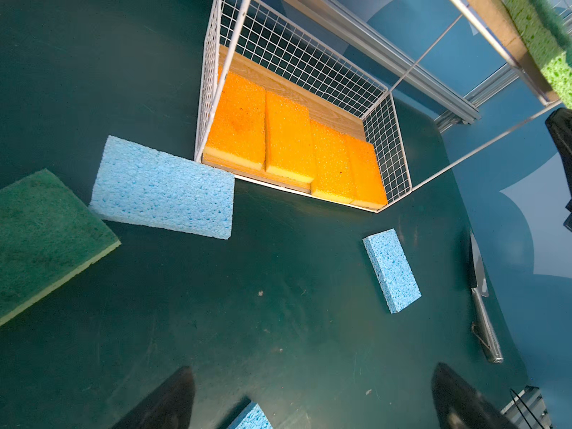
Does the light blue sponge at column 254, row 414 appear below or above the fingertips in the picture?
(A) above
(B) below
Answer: (B) below
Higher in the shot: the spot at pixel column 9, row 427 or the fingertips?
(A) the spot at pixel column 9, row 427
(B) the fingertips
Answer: (B) the fingertips
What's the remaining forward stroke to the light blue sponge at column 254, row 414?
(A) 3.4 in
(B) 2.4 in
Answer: (B) 2.4 in
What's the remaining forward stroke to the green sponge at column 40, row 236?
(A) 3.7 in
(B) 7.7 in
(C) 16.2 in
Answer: (A) 3.7 in
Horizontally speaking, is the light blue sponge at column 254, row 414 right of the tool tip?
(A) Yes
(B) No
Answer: (B) No
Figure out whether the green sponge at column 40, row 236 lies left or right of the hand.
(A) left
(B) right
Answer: (A) left
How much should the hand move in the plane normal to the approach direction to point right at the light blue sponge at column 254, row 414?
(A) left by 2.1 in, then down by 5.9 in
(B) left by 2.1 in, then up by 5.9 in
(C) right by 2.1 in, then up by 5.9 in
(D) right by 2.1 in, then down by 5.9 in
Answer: (A) left by 2.1 in, then down by 5.9 in
